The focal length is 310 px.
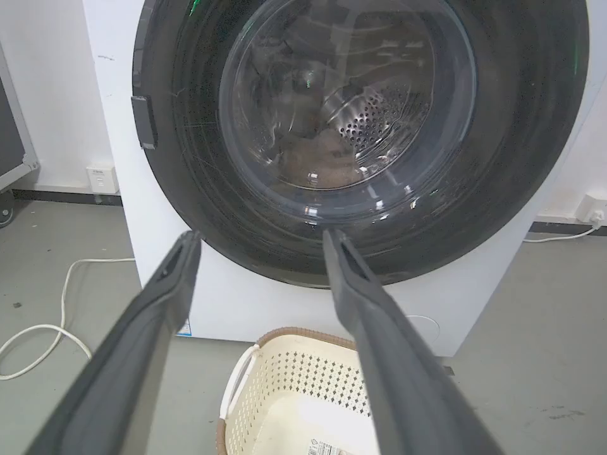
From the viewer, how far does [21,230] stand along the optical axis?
2.936 ft

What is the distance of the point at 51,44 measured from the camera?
0.781 m

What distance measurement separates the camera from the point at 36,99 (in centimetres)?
85.7

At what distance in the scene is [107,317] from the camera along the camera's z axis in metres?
0.659

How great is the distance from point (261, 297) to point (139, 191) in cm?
27.2

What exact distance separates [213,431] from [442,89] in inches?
24.23

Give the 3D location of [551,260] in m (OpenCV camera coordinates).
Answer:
(0.763, 0.100, 1.024)

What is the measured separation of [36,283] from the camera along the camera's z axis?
0.717 m

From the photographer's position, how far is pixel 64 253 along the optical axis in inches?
32.46

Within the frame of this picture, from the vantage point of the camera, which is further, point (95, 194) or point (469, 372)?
point (95, 194)

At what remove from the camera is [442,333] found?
61.2cm

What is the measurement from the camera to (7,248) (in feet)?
2.683

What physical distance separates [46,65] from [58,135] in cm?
22.0

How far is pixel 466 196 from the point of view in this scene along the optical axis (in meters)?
0.404

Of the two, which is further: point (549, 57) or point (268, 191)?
point (268, 191)

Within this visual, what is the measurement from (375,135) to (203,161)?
237 mm

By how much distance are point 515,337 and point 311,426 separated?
52.6 centimetres

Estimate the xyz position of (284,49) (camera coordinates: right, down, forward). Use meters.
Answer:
(-0.023, -0.215, 0.366)

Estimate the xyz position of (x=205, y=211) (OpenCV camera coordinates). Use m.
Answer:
(-0.135, -0.022, 0.416)

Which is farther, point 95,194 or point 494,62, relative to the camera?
point 95,194

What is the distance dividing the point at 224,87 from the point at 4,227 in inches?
41.41

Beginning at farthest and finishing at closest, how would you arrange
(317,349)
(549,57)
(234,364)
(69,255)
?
1. (69,255)
2. (234,364)
3. (317,349)
4. (549,57)

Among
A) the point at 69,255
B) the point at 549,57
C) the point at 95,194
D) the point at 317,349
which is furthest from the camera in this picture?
the point at 95,194
